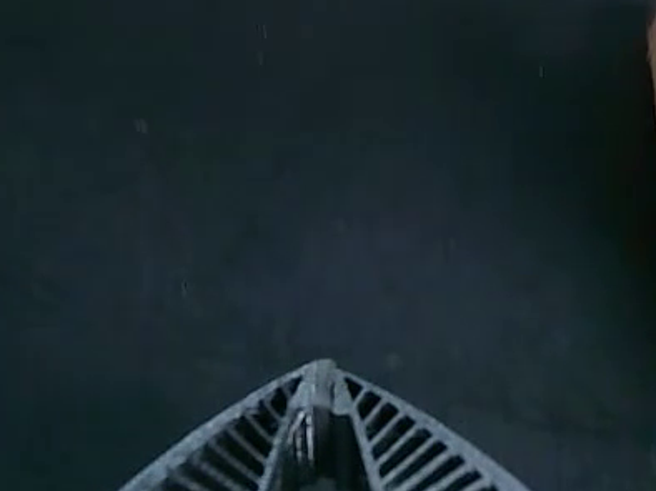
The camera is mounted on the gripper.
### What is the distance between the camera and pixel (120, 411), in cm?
23.0 cm.

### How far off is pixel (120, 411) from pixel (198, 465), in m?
0.137 m.

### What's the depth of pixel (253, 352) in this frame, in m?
0.239 m.

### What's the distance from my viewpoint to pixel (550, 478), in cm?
19.8 cm.

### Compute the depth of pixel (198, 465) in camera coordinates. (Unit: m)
0.102 m.

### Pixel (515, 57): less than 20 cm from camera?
No.

